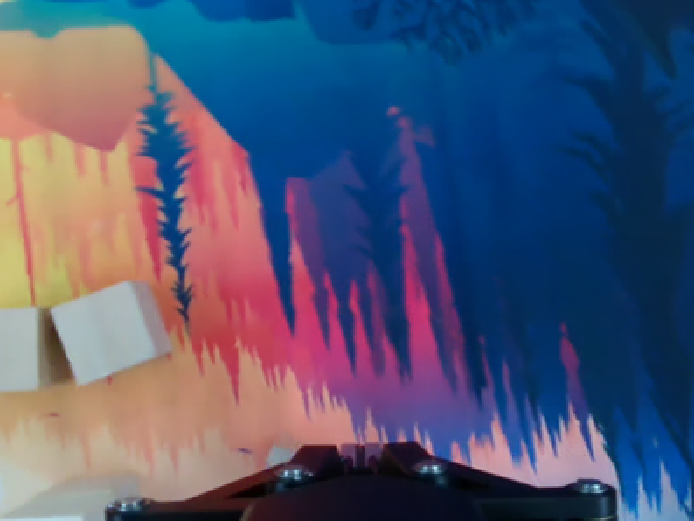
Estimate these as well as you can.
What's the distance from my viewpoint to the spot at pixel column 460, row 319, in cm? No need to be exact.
32 centimeters
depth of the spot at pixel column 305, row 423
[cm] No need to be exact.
32 centimeters
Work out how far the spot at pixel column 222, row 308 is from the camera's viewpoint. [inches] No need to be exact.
13 inches
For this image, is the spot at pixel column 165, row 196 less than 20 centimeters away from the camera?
No
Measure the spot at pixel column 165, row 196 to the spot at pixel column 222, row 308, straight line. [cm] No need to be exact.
5 centimeters
